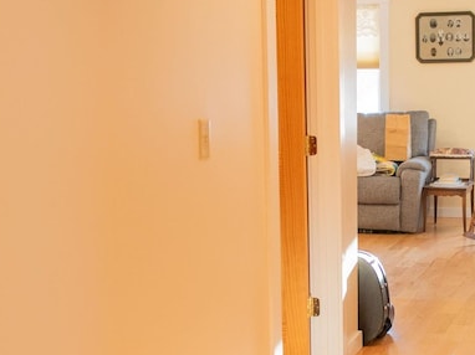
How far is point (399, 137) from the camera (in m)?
8.953
